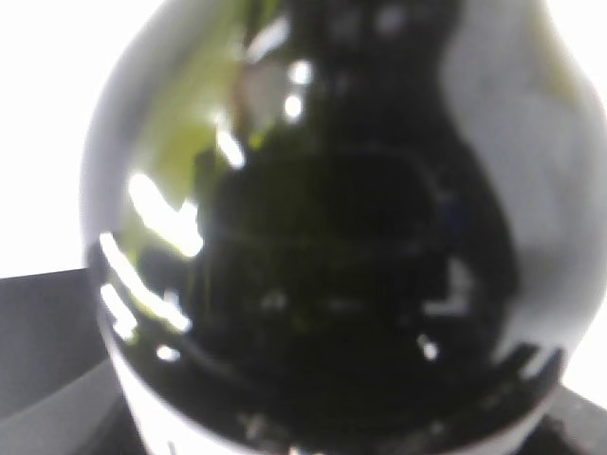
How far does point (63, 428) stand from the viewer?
0.07 meters

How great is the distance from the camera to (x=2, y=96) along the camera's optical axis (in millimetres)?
372

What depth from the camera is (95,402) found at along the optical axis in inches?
2.92

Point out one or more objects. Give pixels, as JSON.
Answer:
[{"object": "dark bottle", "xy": [322, 237]}]

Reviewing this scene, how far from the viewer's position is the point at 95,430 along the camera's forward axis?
0.07 m

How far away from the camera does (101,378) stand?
0.270ft

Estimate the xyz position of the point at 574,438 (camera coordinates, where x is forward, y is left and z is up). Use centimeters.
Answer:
(6.4, -3.7, -3.1)

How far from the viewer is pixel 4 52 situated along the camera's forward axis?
1.169 ft

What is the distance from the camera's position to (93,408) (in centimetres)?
7.2

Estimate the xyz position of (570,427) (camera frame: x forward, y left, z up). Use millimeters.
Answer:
(67, -38, -31)

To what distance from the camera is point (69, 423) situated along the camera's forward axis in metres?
0.07
